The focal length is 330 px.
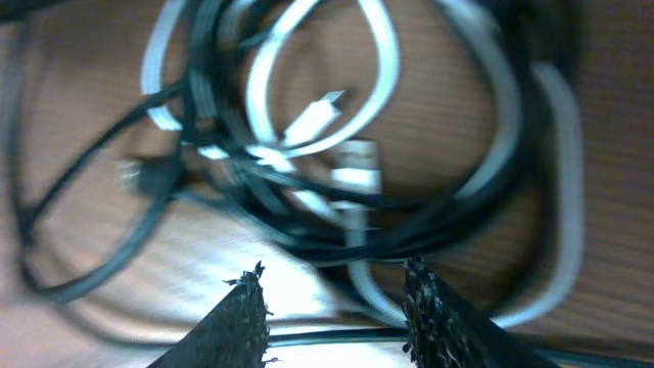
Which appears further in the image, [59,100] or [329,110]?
[59,100]

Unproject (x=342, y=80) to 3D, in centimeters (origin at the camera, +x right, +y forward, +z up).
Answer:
(0.7, 13.2, 4.1)

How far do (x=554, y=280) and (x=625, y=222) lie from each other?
3.0cm

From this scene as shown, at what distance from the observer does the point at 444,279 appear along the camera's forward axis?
11.9cm

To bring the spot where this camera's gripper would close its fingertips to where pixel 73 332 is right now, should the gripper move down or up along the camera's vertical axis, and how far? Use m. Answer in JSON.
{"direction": "down", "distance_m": 0.031}

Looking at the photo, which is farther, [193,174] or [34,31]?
[34,31]

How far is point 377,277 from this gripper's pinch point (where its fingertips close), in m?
0.035

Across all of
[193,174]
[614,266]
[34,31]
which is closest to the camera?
[614,266]

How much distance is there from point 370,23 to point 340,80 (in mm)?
26

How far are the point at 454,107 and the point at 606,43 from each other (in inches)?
2.20

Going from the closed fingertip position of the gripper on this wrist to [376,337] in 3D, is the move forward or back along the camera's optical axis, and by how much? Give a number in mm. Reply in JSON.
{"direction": "forward", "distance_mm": 27}

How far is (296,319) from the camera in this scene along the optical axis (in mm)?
128

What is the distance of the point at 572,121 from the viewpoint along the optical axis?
116 mm

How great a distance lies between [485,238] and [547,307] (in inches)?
1.19

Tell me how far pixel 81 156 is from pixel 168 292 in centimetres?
7.5

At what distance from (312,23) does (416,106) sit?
5.5 cm

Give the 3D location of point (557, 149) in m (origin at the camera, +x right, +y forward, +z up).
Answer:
(0.083, 0.116, 0.012)

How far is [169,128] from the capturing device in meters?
0.144

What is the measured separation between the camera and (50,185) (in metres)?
0.152

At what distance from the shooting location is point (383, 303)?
12.3cm

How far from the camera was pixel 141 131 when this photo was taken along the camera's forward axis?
5.74 inches

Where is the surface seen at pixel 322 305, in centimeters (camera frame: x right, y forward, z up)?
(-0.1, 12.7, -4.7)

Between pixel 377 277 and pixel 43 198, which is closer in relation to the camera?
pixel 377 277

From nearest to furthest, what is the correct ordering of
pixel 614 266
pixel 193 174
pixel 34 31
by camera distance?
1. pixel 614 266
2. pixel 193 174
3. pixel 34 31

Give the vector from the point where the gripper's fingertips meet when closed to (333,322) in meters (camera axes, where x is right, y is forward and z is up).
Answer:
(0.004, 0.031, -0.018)

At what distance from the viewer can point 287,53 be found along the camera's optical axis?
0.448 feet

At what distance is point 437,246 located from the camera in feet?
0.394
